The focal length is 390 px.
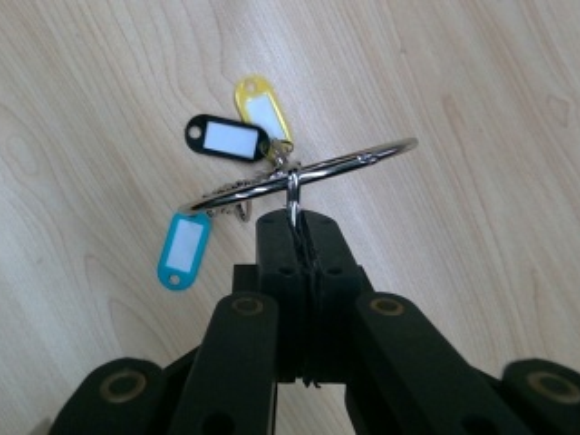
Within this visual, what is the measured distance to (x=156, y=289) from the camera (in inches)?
8.57

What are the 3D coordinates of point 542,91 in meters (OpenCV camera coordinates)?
(0.147, -0.074, 0.241)

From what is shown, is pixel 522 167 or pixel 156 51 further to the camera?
pixel 522 167

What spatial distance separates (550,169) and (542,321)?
0.302ft

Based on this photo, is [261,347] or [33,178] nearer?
[261,347]

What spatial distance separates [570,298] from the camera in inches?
9.93

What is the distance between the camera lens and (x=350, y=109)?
226mm

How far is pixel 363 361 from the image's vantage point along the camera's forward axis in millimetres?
71

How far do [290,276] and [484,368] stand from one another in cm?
22.0

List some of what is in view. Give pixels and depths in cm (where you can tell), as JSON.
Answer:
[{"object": "yellow tag", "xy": [263, 107], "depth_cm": 21.9}, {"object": "black tag", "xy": [225, 138], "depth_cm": 21.4}, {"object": "large metal key ring", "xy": [345, 162]}, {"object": "blue tag", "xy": [183, 249], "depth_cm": 21.1}]

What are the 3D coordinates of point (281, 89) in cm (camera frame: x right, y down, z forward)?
(-0.5, -7.1, 22.0)

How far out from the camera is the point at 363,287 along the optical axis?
3.27 inches

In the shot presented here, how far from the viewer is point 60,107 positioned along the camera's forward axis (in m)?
0.204

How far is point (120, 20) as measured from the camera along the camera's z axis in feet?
0.677

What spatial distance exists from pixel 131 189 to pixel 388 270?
15.5 cm

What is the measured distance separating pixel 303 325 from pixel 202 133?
0.515ft

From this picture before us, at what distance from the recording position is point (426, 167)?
0.234 meters

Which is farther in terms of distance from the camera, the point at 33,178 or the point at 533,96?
the point at 533,96
